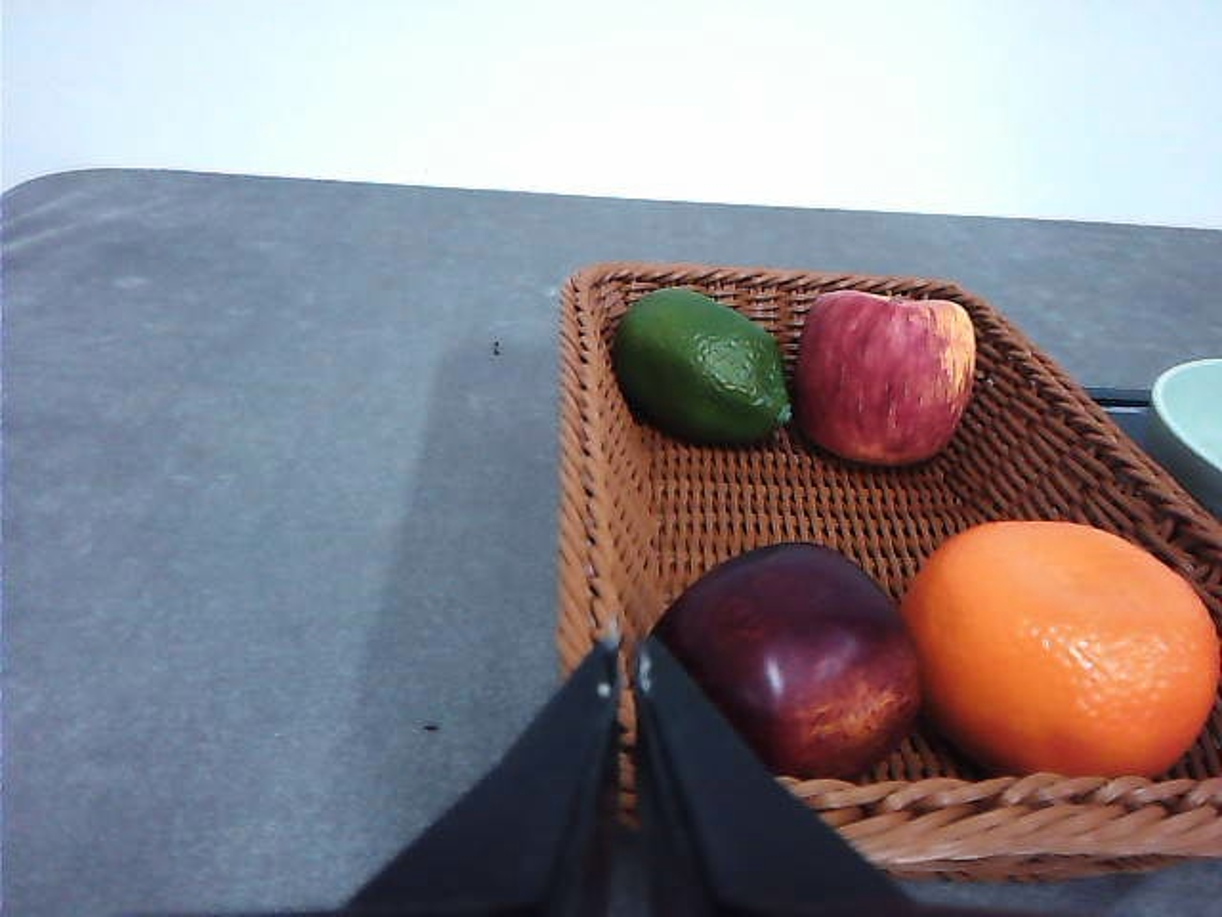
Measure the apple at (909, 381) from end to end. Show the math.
Actual size: about 6.7 cm
Endpoints: (797, 370), (970, 388)
Size in the image = sqrt((970 - 797)^2 + (388 - 370)^2) = 174 px
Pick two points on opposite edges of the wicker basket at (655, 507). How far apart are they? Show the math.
Actual size: about 19.8 cm
Endpoints: (560, 467), (1158, 467)
Size in the image = 1158 - 560 = 598 px
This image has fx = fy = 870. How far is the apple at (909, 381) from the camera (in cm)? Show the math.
Distance from the camera = focal length * actual size / size in the image = 870 * 6.7 / 174 = 33.5 cm
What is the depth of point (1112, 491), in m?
0.29
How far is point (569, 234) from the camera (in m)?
0.63
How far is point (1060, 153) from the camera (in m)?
0.71
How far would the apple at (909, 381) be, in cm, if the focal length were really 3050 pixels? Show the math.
Distance from the camera = focal length * actual size / size in the image = 3050 * 6.7 / 174 = 117.4 cm
